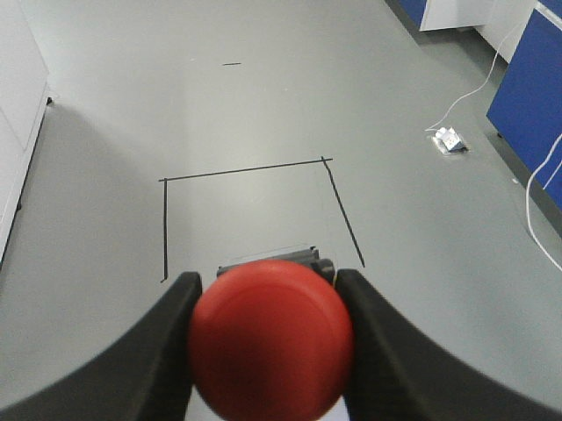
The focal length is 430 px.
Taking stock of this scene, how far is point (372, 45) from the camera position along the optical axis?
2229 millimetres

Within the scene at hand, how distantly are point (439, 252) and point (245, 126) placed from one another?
0.900 meters

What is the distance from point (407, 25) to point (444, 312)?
1.686 m

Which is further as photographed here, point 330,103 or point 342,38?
point 342,38

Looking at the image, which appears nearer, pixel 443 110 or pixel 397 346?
pixel 397 346

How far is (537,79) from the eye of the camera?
139.5 centimetres

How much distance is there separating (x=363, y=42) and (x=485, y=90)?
650 mm

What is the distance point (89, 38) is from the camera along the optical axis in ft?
7.631

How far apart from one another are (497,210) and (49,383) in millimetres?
1457

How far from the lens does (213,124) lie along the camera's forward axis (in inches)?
71.83

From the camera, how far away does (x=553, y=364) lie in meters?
1.142

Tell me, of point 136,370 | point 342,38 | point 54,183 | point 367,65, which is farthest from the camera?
point 342,38

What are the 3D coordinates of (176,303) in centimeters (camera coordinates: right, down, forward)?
(-2.1, 2.5, 9.6)

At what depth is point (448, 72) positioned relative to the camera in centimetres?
205.4

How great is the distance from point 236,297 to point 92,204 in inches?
61.55

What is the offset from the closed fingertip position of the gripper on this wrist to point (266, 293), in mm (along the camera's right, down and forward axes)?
(-1, -6, -19)

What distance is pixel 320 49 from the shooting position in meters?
2.209

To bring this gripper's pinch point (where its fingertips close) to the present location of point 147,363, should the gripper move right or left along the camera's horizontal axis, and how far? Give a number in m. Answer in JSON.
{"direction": "left", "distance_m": 0.021}

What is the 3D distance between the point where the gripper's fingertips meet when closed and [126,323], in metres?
1.236

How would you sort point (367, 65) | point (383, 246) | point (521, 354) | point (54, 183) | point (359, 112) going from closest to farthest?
1. point (521, 354)
2. point (383, 246)
3. point (54, 183)
4. point (359, 112)
5. point (367, 65)

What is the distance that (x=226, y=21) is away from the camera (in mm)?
2423

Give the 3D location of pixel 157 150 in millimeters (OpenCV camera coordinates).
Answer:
(-451, -165, 1723)

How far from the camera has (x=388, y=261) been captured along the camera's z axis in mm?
1360

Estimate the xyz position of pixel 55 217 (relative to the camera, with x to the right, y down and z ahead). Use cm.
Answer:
(-73.9, 8.9, 149.8)

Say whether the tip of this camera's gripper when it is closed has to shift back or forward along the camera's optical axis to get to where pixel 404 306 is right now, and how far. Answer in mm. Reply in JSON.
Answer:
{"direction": "forward", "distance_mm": 1138}

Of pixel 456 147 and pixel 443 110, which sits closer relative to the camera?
pixel 456 147

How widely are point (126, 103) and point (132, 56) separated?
0.392m
